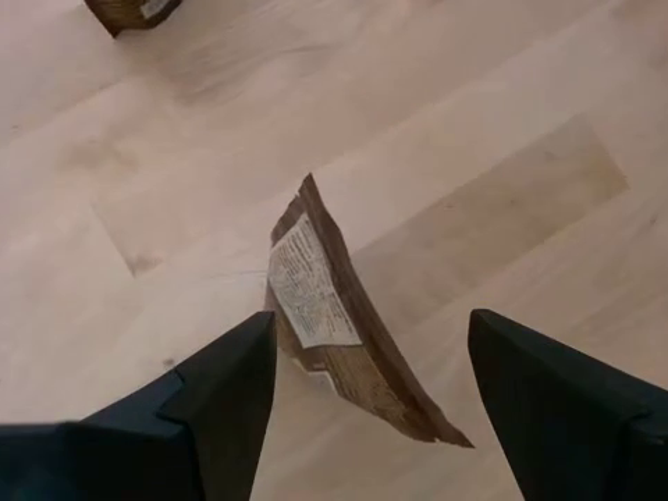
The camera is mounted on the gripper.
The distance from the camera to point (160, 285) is 22.2 cm.
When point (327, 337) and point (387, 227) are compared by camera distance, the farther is point (387, 227).
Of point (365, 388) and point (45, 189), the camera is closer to point (365, 388).
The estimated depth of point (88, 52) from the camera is 23.1 cm.
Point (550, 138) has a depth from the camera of 25.0 cm.
